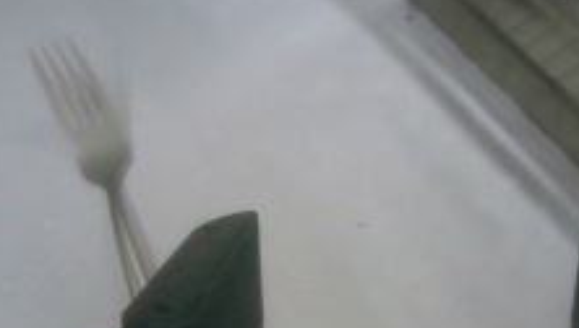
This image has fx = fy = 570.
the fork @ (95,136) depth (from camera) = 26 cm.
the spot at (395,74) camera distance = 24 cm.
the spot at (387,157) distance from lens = 23 cm.
